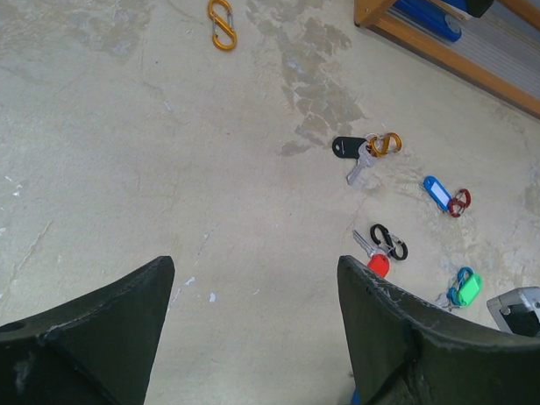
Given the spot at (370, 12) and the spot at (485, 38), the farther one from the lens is the spot at (485, 38).
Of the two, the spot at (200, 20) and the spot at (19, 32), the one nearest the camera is the spot at (19, 32).
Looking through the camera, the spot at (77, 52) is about 25.5 cm away.
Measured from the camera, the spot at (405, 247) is 35.4 cm away.
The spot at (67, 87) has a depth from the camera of 24.7 cm.
